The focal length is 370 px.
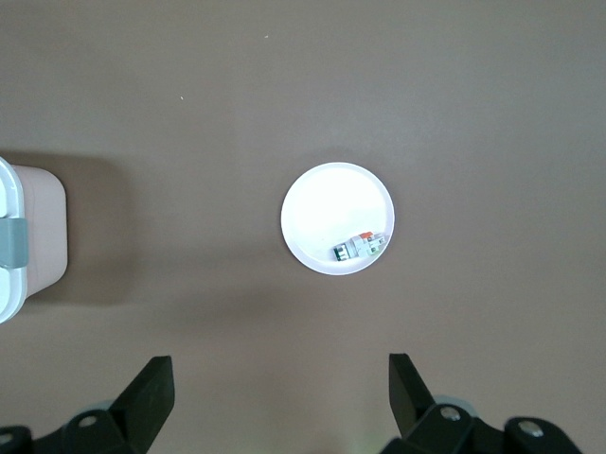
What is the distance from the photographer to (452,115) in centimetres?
59.7

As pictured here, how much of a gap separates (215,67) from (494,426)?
794 millimetres

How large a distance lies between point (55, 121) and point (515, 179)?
77.0cm

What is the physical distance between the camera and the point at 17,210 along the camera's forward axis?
465mm

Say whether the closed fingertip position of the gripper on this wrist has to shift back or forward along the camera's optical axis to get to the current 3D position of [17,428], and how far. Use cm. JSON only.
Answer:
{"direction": "back", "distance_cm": 6.3}

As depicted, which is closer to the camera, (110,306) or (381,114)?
(381,114)

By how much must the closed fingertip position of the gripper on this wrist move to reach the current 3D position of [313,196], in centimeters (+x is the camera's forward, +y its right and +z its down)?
(44.4, 2.5, -11.3)

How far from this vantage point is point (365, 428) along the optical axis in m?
0.662

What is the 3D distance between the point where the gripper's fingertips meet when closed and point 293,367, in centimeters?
52.0

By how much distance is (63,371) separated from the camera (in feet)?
2.135

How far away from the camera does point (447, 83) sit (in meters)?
0.591

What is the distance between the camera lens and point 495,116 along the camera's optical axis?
23.50 inches

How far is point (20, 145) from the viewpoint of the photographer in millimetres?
604

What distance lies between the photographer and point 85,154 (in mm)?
606

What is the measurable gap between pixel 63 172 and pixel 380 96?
1.773 feet

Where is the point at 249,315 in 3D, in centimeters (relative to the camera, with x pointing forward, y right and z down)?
(63.8, -9.7, 15.1)

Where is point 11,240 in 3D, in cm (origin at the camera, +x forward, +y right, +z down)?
(46.0, -37.2, 1.5)

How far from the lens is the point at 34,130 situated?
601 mm

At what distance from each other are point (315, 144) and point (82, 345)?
541 millimetres

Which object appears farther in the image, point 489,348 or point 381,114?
point 489,348

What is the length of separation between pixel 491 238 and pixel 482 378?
0.253 metres

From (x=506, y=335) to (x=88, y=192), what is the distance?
2.498 feet

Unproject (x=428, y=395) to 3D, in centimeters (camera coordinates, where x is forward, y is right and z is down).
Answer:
(11.5, 3.9, 5.3)

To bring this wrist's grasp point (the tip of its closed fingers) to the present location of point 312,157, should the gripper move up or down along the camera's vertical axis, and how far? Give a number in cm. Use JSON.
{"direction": "up", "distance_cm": 17.7}
